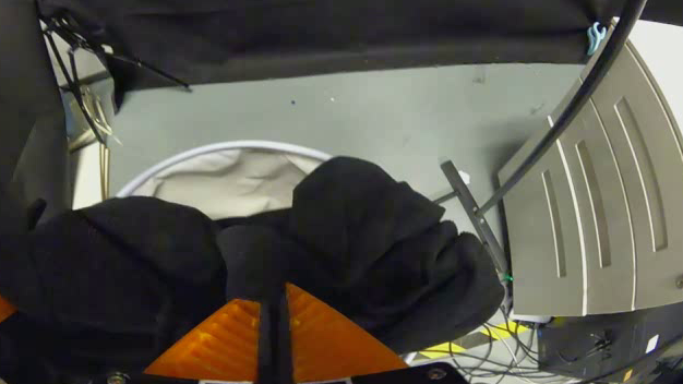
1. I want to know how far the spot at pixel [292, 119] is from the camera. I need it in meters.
1.031 meters
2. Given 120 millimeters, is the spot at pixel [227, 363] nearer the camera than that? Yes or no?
yes
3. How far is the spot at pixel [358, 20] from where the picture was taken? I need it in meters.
0.844 meters
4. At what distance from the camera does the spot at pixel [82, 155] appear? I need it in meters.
0.965 meters
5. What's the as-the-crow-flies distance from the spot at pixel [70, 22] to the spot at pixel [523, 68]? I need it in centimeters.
151.5 centimeters
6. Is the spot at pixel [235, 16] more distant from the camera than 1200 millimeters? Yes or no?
no
